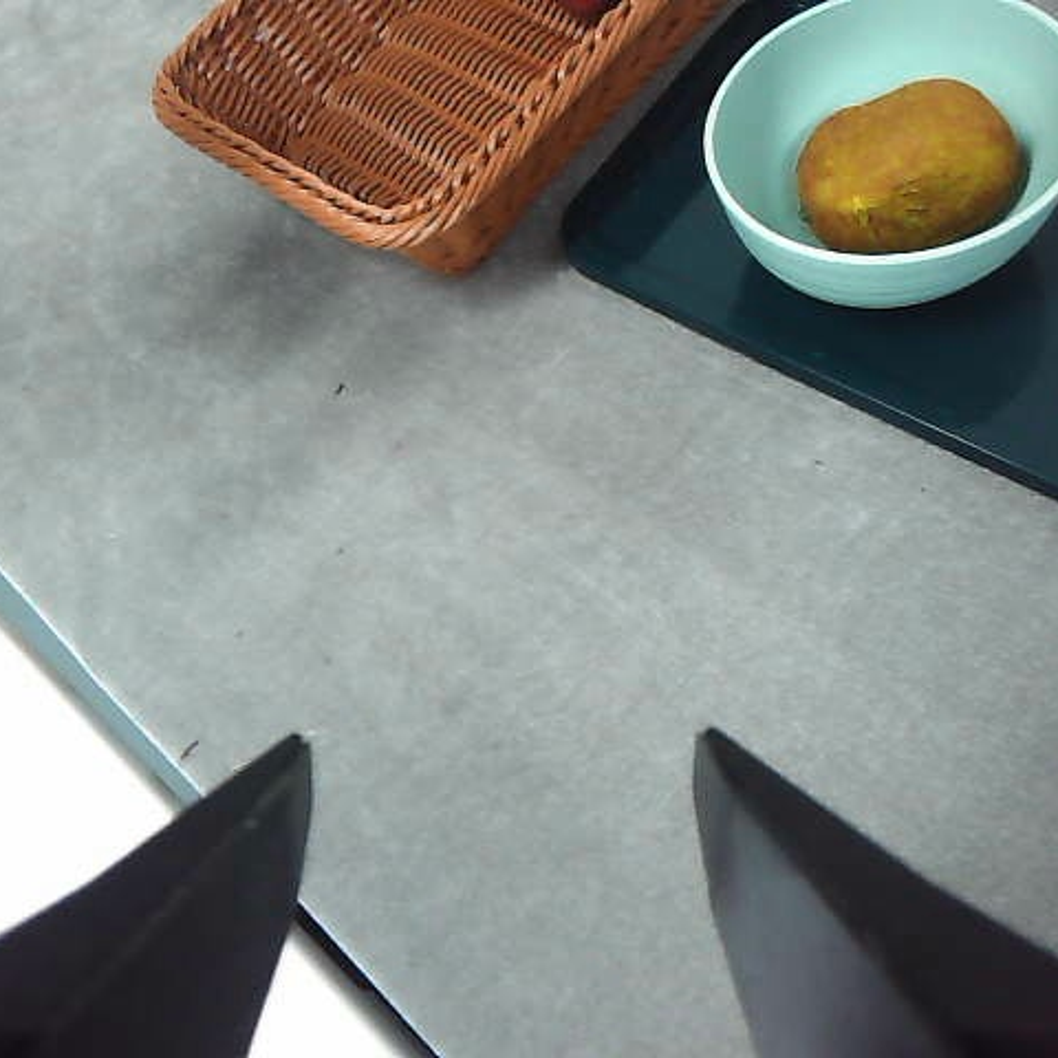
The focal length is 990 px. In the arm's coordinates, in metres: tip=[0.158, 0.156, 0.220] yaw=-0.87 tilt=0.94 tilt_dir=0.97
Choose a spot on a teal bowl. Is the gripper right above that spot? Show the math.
Teal bowl: pixel (840, 54)
Where the gripper would land: (724, 956)
Gap right in the image ≈ 0.081 m
Gap up in the image ≈ 0.305 m
Image right, in the arm's axes = (cos(yaw), sin(yaw)) = (cos(-0.87), sin(-0.87)) = (0.645, -0.764)
Image up, in the arm's axes = (-sin(yaw), cos(yaw)) = (0.764, 0.645)
Move = gap right × image right + gap up × image up = 0.081 × (0.645, -0.764) + 0.305 × (0.764, 0.645) = (0.285, 0.135) m
Goal = tip + move = (0.158, 0.156) + (0.285, 0.135) = (0.443, 0.291) m
Distance to move = √(0.285² + 0.135²) = 0.315 m
Lined up (within 0.02 m)? 0.315 ≥ 0.02, so no
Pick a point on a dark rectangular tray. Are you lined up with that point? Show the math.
Dark rectangular tray: pixel (1041, 373)
Where the gripper would land: (724, 956)
Gap right in the image ≈ 0.123 m
Gap up in the image ≈ 0.175 m
Image right, in the arm's axes = (cos(yaw), sin(yaw)) = (cos(-0.87), sin(-0.87)) = (0.645, -0.764)
Image up, in the arm's axes = (-sin(yaw), cos(yaw)) = (0.764, 0.645)
Move = gap right × image right + gap up × image up = 0.123 × (0.645, -0.764) + 0.175 × (0.764, 0.645) = (0.213, 0.019) m
Goal = tip + move = (0.158, 0.156) + (0.213, 0.019) = (0.371, 0.175) m
Distance to move = √(0.213² + 0.019²) = 0.214 m
Lined up (within 0.02 m)? 0.214 ≥ 0.02, so no
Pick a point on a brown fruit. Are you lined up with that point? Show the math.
Brown fruit: pixel (913, 166)
Where the gripper would land: (724, 956)
Gap right in the image ≈ 0.093 m
Gap up in the image ≈ 0.233 m
Image right, in the arm's axes = (cos(yaw), sin(yaw)) = (cos(-0.87), sin(-0.87)) = (0.645, -0.764)
Image up, in the arm's axes = (-sin(yaw), cos(yaw)) = (0.764, 0.645)
Move = gap right × image right + gap up × image up = 0.093 × (0.645, -0.764) + 0.233 × (0.764, 0.645) = (0.238, 0.079) m
Goal = tip + move = (0.158, 0.156) + (0.238, 0.079) = (0.396, 0.235) m
Distance to move = √(0.238² + 0.079²) = 0.251 m
Lined up (within 0.02 m)? 0.251 ≥ 0.02, so no
